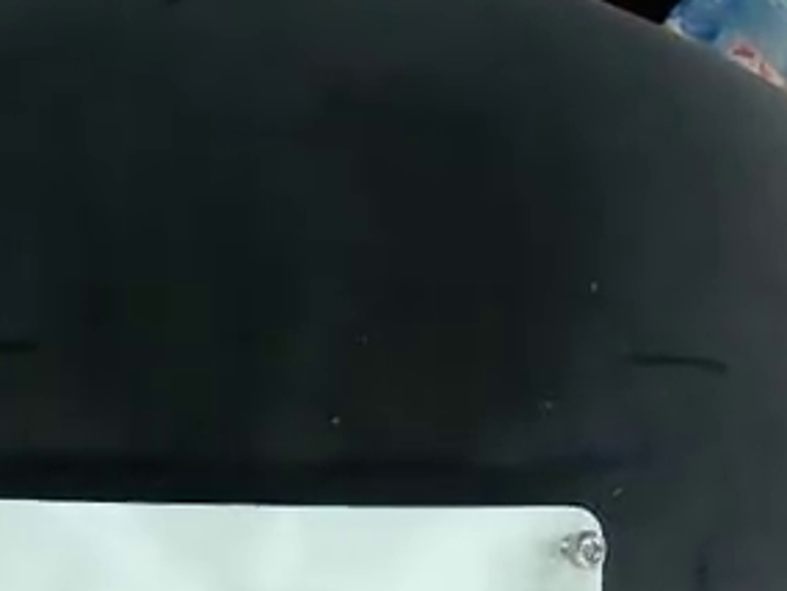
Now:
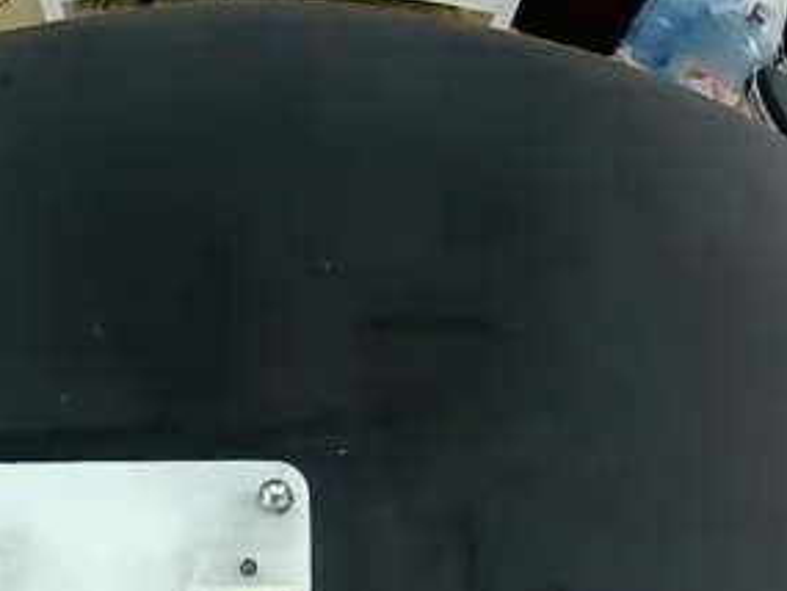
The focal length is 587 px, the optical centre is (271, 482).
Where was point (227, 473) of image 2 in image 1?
[526, 518]
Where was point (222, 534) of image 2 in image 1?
[529, 586]
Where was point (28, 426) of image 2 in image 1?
[287, 451]
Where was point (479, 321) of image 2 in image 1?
[711, 361]
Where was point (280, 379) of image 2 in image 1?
[561, 412]
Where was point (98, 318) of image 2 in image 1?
[363, 320]
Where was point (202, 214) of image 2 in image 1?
[464, 206]
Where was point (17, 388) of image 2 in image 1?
[267, 400]
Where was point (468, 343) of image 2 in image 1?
[704, 384]
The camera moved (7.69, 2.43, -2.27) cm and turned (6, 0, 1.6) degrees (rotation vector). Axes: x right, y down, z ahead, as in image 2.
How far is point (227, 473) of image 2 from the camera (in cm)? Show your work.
In image 1: (526, 518)
Lens distortion: too large to triangulate
Depth by eye ≈ 16.0 cm
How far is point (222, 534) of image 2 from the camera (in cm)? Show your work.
In image 1: (529, 586)
Lens distortion: too large to triangulate
Depth by eye ≈ 15.7 cm
